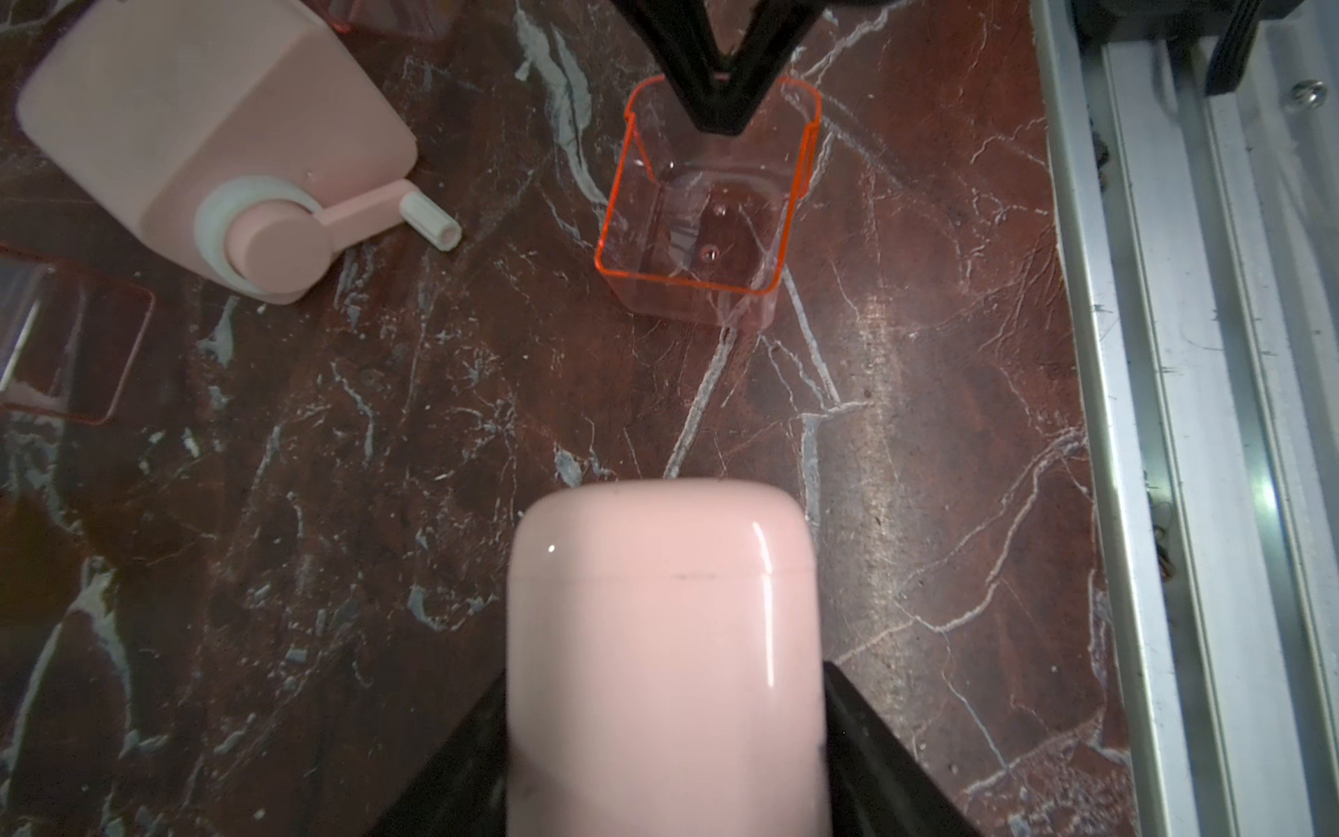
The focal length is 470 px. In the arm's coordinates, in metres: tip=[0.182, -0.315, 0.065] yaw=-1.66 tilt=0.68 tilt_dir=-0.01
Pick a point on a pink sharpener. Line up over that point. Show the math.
Pink sharpener: pixel (211, 114)
Where the gripper would land: (669, 680)
Offset right in the picture ≈ -0.124 m
Offset up in the picture ≈ 0.131 m
Picture right, in the arm's axes = (cos(yaw), sin(yaw)) = (cos(-1.66), sin(-1.66)) = (-0.089, -0.996)
Picture up, in the arm's axes = (-sin(yaw), cos(yaw)) = (0.996, -0.089)
Move = offset right × picture right + offset up × picture up = -0.124 × (-0.089, -0.996) + 0.131 × (0.996, -0.089) = (0.142, 0.112) m
Goal = tip + move = (0.182, -0.315) + (0.142, 0.112) = (0.324, -0.203) m
Distance to move = √(0.142² + 0.112²) = 0.181 m
Lined up already (within 0.02 m)? 0.181 ≥ 0.02, so no
